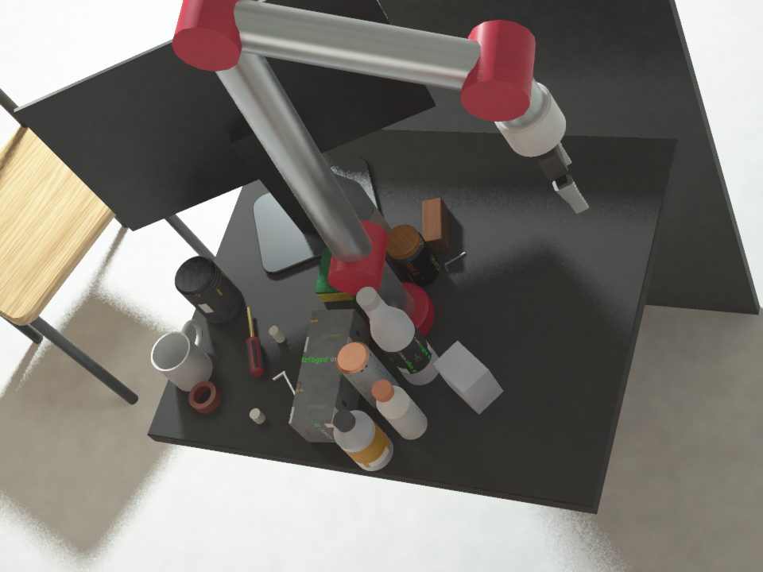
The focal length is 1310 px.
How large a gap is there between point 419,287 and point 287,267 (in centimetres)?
26.3

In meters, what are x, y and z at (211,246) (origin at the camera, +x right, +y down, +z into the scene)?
(-0.431, -0.100, 3.326)

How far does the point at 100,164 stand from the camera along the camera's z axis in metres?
2.02

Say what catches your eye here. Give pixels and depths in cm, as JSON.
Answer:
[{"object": "bottle", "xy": [399, 338], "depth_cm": 187.8}, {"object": "jar", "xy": [412, 256], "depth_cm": 200.7}]

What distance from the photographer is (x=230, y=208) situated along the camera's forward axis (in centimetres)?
336.7

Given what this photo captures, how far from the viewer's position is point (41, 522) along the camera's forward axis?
3100 mm

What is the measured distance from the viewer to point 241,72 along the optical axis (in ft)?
4.93

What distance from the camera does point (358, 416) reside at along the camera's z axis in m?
1.89

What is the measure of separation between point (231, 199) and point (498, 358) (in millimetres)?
1557

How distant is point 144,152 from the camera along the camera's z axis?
6.603 feet

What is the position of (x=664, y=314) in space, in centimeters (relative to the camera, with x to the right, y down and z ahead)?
(59.8, 6.0, 276.6)

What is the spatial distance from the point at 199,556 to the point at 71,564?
331mm

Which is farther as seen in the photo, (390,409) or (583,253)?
(583,253)

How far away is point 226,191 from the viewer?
2124 mm

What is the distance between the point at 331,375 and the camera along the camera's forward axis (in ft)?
6.47

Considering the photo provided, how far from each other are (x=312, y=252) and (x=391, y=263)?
165mm

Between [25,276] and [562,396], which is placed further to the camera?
[25,276]

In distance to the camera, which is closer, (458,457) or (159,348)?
(458,457)
